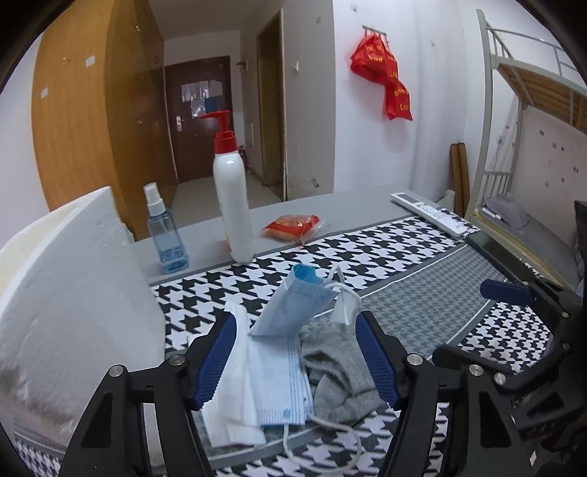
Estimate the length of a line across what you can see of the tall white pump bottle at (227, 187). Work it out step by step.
Actual span ~ 3.6 cm
Edges: (216, 190), (246, 184)
Apparent span = sqrt((246 - 216)**2 + (190 - 184)**2) = 31 px
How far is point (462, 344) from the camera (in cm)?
17.8
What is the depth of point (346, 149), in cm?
125.7
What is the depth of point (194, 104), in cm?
263.2
